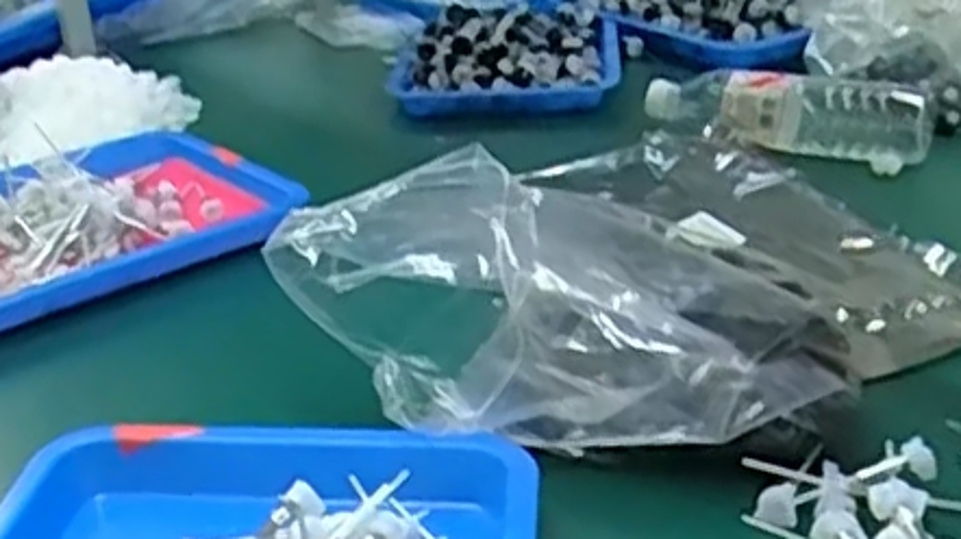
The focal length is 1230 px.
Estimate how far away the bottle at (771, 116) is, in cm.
103.0
